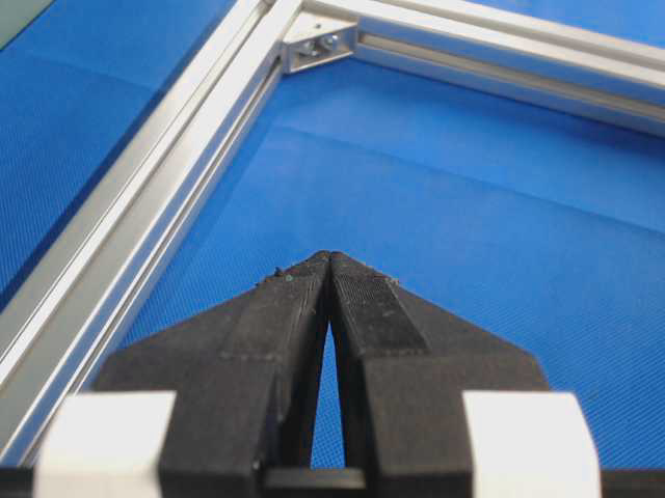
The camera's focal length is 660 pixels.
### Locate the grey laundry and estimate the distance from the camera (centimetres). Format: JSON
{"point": null, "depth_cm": null}

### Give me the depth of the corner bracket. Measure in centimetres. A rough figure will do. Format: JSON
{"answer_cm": 30}

